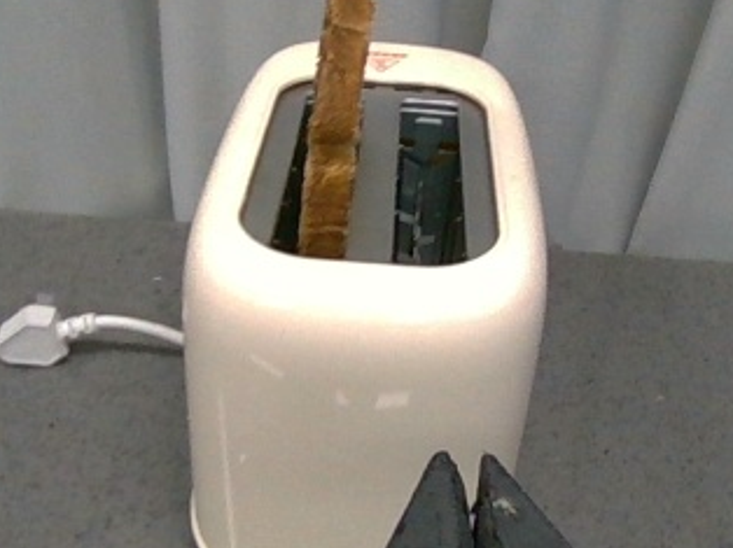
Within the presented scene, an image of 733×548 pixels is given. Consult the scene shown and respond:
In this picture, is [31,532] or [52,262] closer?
[31,532]

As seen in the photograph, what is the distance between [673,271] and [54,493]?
409 millimetres

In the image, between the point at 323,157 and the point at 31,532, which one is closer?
the point at 323,157

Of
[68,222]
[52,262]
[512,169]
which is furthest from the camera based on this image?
[68,222]

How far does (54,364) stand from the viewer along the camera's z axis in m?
0.505

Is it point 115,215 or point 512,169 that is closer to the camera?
point 512,169

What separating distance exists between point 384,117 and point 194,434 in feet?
0.511

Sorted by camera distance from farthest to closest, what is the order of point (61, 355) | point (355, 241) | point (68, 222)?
1. point (68, 222)
2. point (61, 355)
3. point (355, 241)

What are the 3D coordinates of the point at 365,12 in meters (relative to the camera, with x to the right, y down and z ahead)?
(0.000, -0.082, 0.297)

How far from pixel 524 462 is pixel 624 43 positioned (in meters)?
0.255

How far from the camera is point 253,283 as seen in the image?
29.7 centimetres

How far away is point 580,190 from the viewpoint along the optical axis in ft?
1.982

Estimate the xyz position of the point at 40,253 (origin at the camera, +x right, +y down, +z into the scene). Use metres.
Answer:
(-0.208, -0.013, 0.594)

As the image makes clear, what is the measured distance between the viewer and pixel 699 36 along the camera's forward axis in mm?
542

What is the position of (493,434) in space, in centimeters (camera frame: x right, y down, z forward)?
(4.4, 5.7, 32.5)

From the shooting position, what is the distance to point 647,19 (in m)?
0.541

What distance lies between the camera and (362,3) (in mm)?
299

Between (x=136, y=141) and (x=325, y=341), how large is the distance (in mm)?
359

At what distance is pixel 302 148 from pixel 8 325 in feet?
0.697

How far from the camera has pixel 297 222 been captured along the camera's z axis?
0.347 meters

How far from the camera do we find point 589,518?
43.2 centimetres

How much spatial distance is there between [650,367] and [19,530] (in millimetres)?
345

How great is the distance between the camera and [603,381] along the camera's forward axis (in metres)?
0.518
